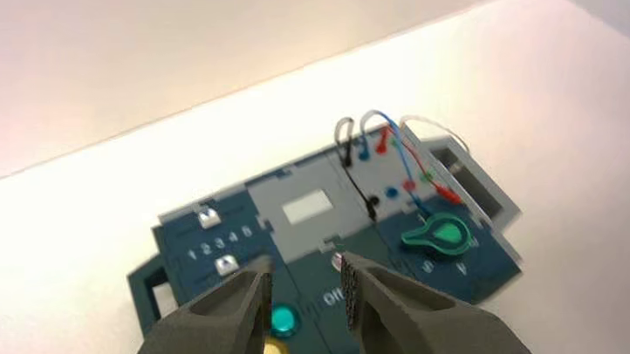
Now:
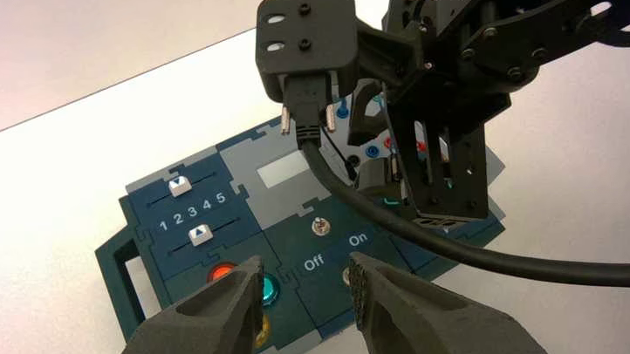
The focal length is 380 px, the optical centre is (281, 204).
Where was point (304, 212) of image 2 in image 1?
[325, 248]
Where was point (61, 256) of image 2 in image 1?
[93, 281]
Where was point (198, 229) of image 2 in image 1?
[225, 260]
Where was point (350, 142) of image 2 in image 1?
[370, 184]
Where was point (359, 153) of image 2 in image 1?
[379, 195]
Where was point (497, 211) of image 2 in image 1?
[513, 253]
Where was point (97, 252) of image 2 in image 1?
[128, 277]
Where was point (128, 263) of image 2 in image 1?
[157, 290]
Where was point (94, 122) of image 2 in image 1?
[132, 158]
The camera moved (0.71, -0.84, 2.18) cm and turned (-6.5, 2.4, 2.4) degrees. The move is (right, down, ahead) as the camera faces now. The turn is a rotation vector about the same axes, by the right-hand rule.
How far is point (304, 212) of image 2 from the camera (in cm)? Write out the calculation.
Same point in image 1: (325, 248)
Lens distortion: small
With the camera's turn undone = (325, 248) rotated by (6.5, -2.4, -2.4) degrees = (310, 203)
Shift in y = 203 - 212 = -9 px, too small to triangulate
Depth by eye: about 36.3 cm
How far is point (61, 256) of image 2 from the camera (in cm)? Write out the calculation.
Same point in image 1: (93, 281)
Lens distortion: small
With the camera's turn undone = (93, 281) rotated by (6.5, -2.4, -2.4) degrees = (79, 246)
Shift in x = 79 - 61 = 18 px
Pixels from centre = 79 - 281 = -202 px
Depth = (focal length * move right - pixels from centre * move ahead) / shift = (380 * 0.71 - (-202) * 2.18) / 18 = (269.8 - (-440.36)) / 18 = 710.16 / 18 = 39.5 cm
